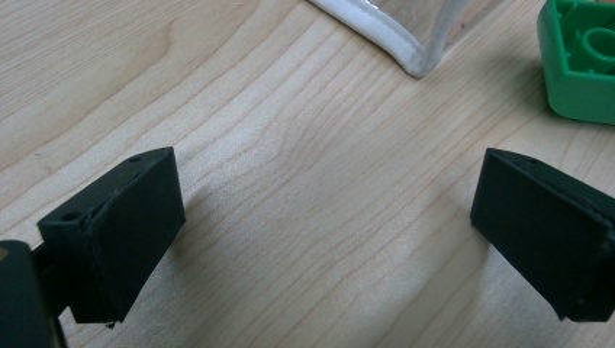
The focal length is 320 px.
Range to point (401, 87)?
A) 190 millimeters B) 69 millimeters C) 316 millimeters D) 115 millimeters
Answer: D
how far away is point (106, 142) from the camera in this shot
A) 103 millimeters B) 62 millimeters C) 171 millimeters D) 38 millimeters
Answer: A
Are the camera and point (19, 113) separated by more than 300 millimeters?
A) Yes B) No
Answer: B
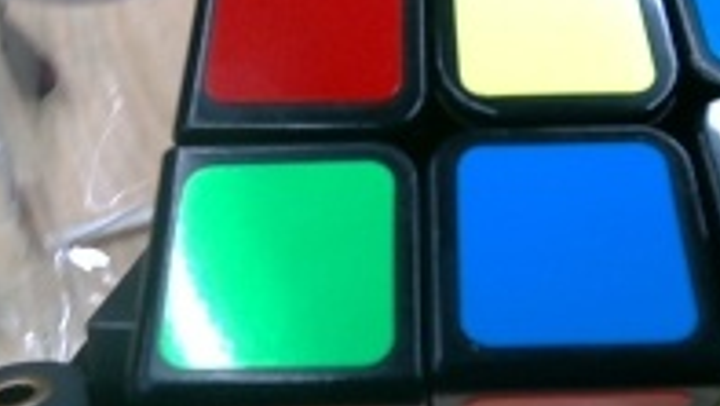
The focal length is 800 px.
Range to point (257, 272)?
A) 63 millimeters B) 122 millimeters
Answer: A
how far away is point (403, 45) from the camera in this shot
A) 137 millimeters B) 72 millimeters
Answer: B
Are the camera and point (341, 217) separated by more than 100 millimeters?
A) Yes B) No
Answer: B
